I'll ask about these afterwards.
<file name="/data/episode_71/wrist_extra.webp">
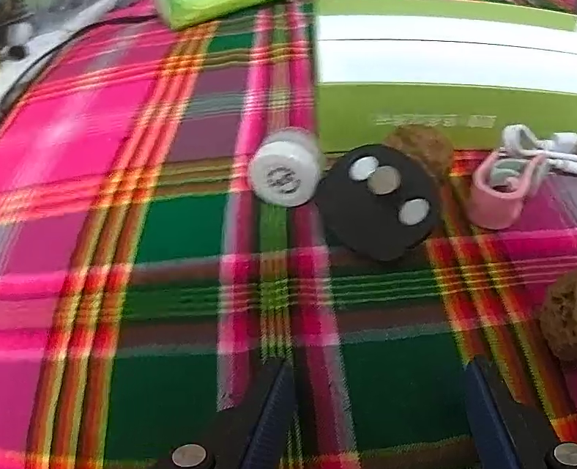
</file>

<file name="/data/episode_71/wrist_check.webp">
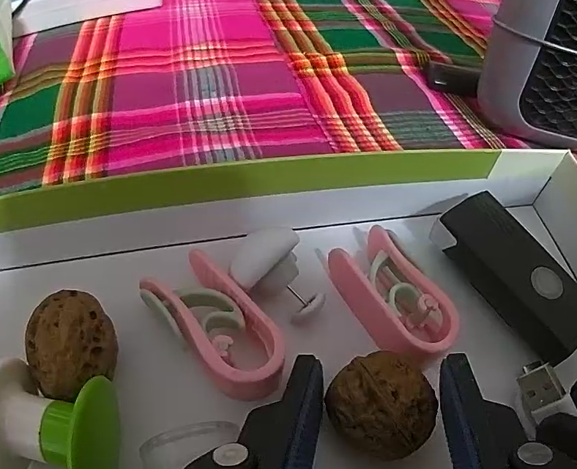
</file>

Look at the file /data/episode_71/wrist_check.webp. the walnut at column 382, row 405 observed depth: 4 in
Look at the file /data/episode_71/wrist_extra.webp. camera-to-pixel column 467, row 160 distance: 8 in
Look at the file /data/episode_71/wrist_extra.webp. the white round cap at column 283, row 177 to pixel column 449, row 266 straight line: 3 in
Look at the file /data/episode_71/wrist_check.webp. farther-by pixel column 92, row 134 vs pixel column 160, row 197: 2 in
